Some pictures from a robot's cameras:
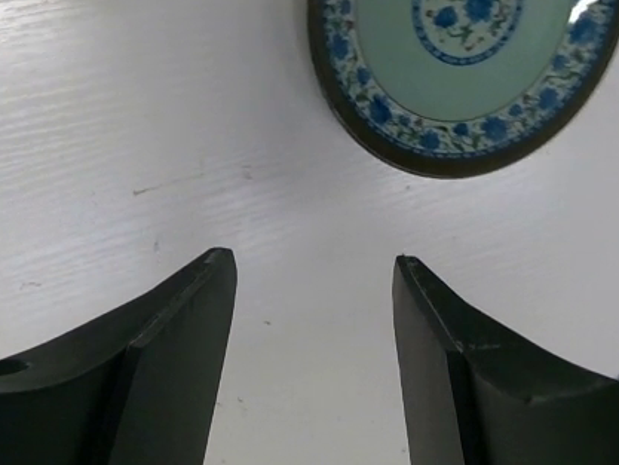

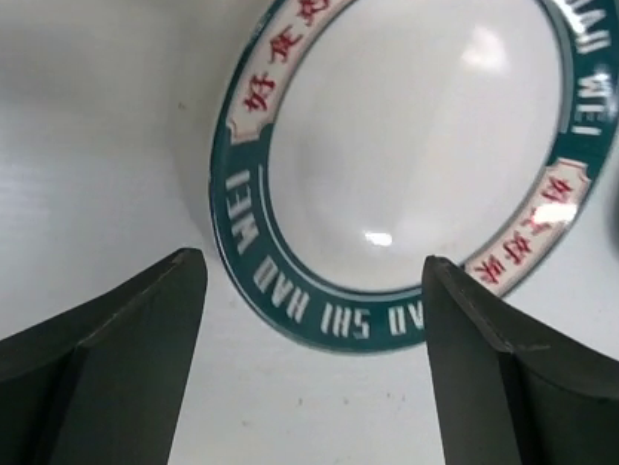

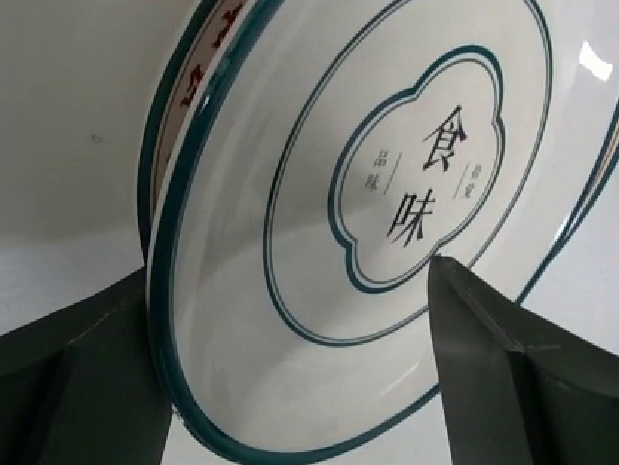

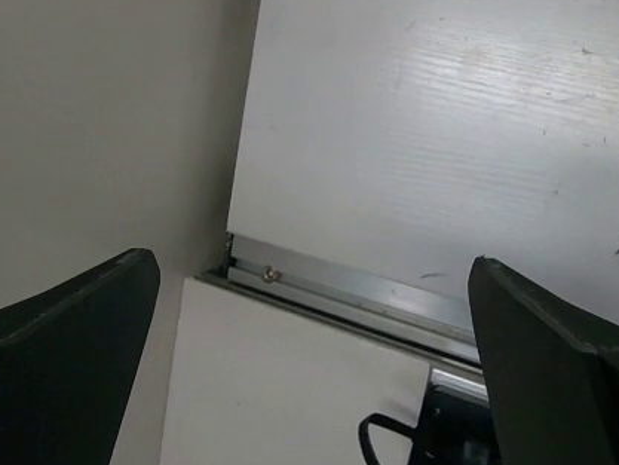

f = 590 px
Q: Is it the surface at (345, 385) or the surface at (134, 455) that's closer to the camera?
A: The surface at (345, 385) is the nearer one.
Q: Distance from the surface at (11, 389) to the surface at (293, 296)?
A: That's roughly 343 mm.
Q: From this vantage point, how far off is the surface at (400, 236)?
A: It's roughly 377 mm from the lens.
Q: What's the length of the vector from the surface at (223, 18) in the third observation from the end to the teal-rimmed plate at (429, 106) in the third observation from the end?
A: About 85 mm apart.
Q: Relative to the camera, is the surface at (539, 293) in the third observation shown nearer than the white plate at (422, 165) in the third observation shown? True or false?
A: false
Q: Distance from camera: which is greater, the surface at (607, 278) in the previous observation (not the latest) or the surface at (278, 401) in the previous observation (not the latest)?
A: My answer is the surface at (607, 278) in the previous observation (not the latest).
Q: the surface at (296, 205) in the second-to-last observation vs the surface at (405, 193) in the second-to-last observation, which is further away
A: Looks like the surface at (405, 193) in the second-to-last observation.
